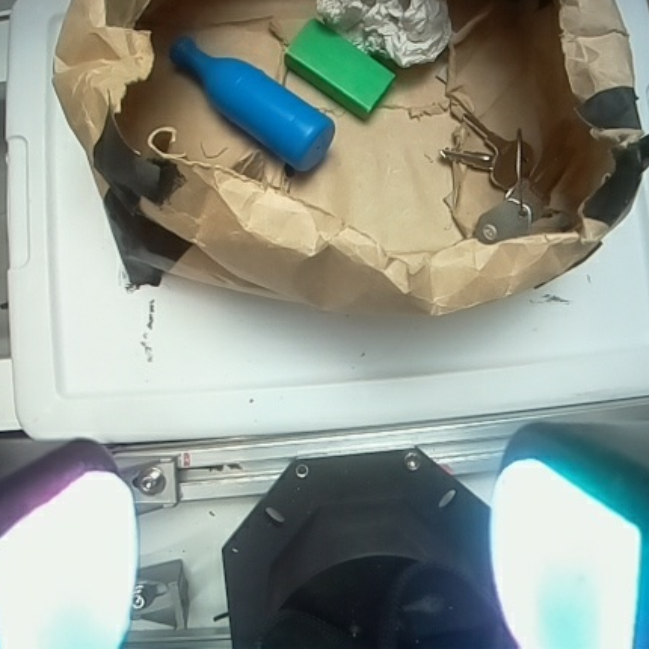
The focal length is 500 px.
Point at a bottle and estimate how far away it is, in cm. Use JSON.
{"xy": [289, 127], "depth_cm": 26.0}
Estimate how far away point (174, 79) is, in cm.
29.4
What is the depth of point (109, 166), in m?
0.179
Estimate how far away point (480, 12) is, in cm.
28.4
